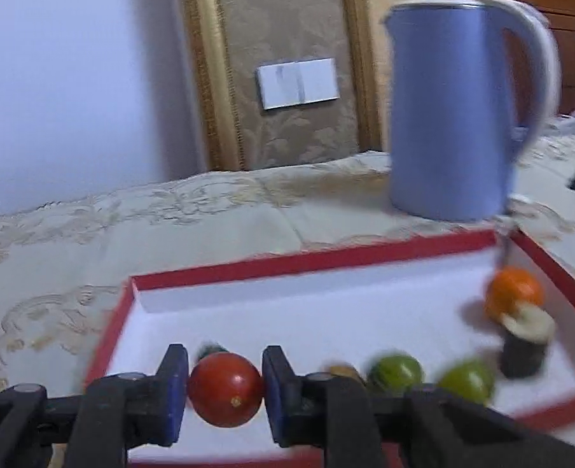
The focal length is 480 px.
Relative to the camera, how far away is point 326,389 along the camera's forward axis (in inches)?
4.03

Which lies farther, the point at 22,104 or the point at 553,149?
the point at 22,104

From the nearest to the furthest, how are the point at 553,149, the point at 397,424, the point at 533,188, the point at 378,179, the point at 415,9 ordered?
the point at 397,424 → the point at 415,9 → the point at 533,188 → the point at 378,179 → the point at 553,149

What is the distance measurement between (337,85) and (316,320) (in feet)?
2.523

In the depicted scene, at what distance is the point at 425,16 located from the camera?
0.426m

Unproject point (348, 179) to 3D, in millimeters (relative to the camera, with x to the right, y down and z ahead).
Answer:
(83, -74, 636)

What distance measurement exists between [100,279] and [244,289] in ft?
0.515

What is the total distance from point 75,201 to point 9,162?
325 millimetres

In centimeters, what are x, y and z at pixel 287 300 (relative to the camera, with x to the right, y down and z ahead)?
(0.1, 5.1, 36.3)

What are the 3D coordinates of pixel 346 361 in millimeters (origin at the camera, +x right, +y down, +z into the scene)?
(39, 81, 294)

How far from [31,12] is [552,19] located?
1396mm

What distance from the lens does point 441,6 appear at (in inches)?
16.29

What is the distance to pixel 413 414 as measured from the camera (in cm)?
8.8

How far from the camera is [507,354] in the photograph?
0.258 meters

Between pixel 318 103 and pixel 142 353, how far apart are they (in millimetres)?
786

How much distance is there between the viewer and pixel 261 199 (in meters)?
0.589

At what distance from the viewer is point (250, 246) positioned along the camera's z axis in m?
0.468

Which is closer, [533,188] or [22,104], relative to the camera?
[533,188]

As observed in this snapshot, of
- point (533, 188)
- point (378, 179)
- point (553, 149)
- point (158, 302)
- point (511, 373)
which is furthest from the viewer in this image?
point (553, 149)

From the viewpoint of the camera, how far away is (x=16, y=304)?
1.287 ft

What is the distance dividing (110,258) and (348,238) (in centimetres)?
24.4

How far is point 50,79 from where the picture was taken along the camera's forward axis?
83.1cm

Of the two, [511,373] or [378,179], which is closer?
[511,373]
